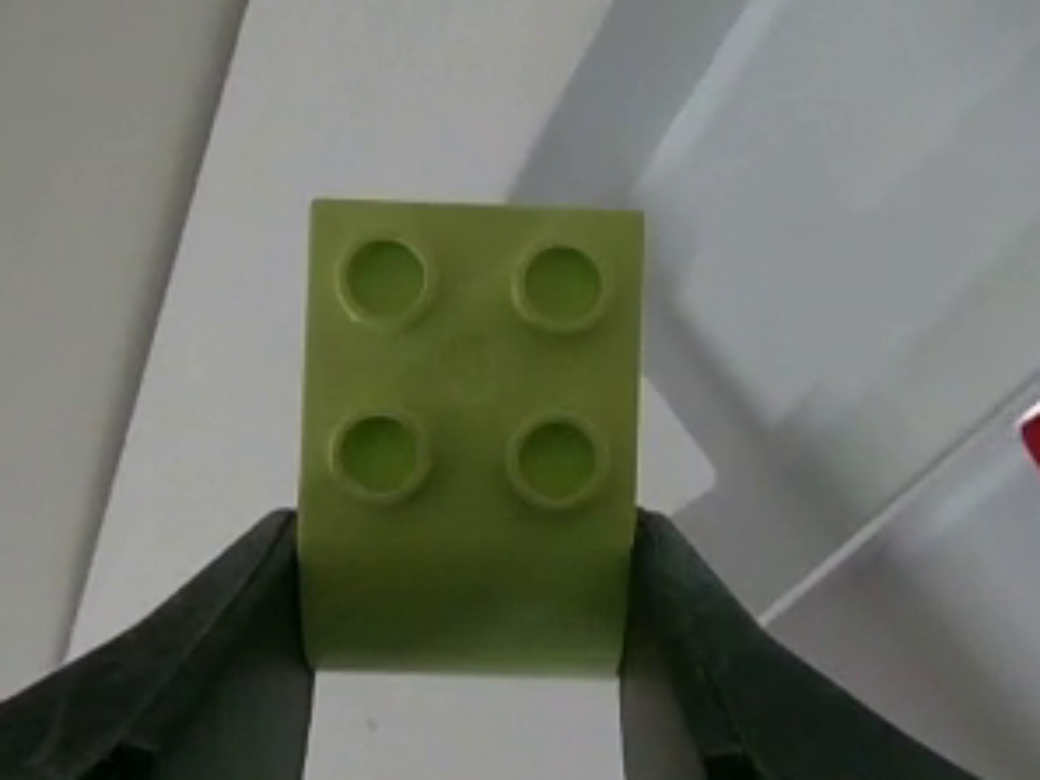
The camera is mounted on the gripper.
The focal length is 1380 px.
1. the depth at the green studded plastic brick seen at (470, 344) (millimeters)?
approximately 129 millimeters
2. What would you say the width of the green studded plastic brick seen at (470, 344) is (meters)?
approximately 0.031 meters
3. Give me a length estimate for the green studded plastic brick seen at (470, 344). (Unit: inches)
approximately 1.7 inches
